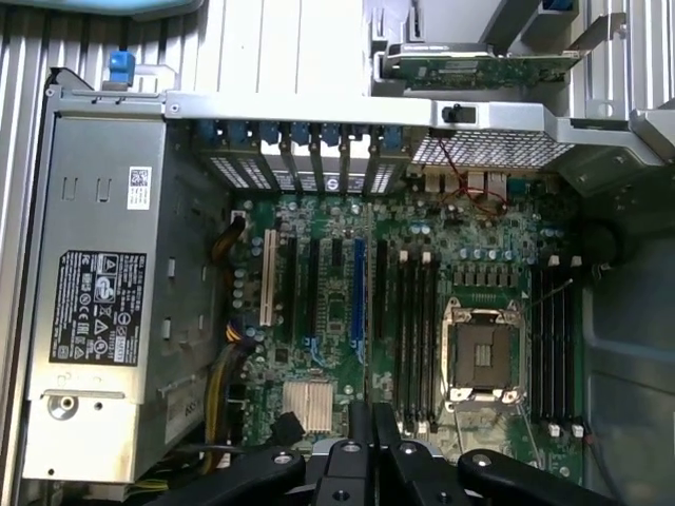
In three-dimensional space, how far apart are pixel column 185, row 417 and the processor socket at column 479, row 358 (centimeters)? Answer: approx 25.4cm
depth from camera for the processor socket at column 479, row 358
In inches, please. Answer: Approximately 14.9in.
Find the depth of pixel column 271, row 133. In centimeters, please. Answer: It's about 27.2cm away.
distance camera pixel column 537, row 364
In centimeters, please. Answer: Looks like 37.4cm.
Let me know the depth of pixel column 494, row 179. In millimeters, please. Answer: About 363mm from the camera.
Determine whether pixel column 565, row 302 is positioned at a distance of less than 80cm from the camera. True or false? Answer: true
